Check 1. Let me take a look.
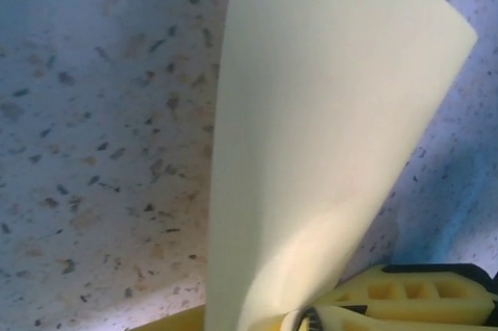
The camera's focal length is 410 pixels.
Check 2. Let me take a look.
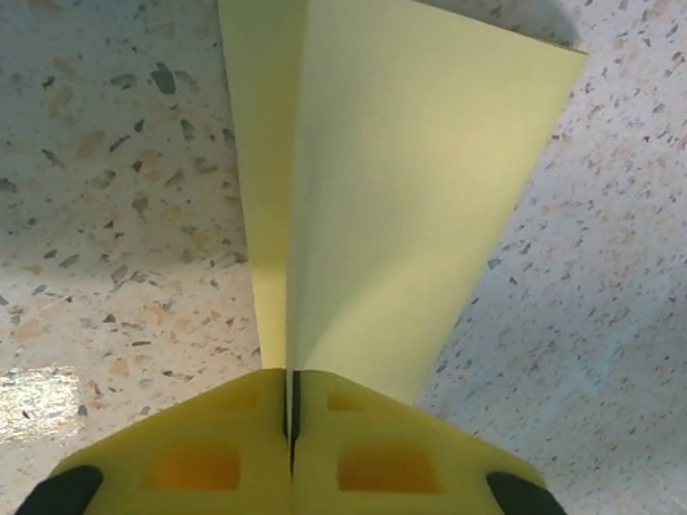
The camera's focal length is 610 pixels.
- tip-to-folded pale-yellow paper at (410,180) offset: right: 2.3 centimeters / up: 1.8 centimeters / forward: 4.0 centimeters
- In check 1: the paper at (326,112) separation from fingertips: 5.3 centimeters
